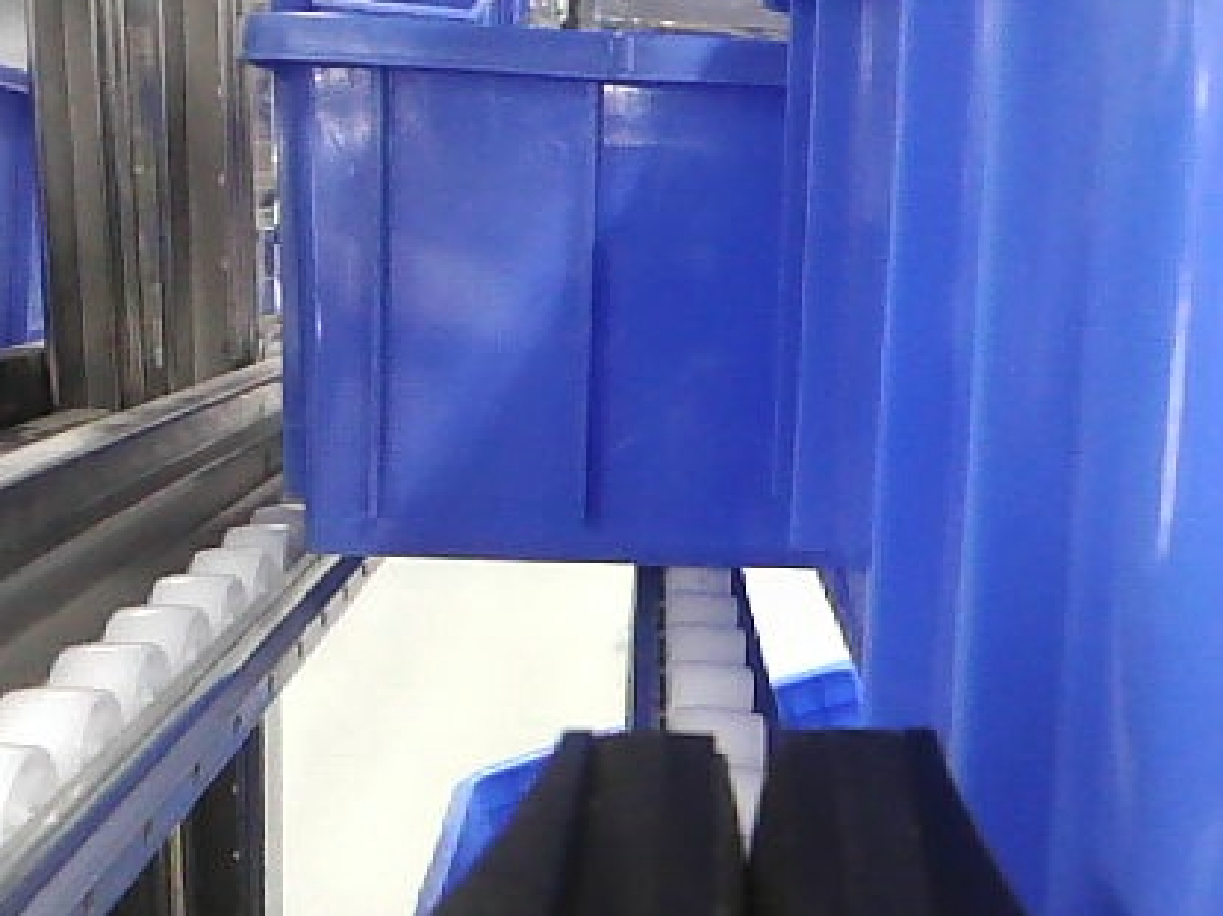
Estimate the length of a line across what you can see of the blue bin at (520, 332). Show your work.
True size ≈ 18.1 cm
Edge pixels: (518, 553), (524, 29)
Size in the image = √((524 − 518)² + (553 − 29)²) = 524 px
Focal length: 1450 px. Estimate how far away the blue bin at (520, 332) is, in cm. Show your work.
Depth = focal length × true size / size in the image = 1450 × 18.1 / 524 = 50.1 cm
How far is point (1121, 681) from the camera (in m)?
0.16
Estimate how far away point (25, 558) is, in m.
0.51
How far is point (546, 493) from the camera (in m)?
0.52
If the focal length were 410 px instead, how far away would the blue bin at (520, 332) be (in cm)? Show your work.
Depth = focal length × true size / size in the image = 410 × 18.1 / 524 = 14.2 cm
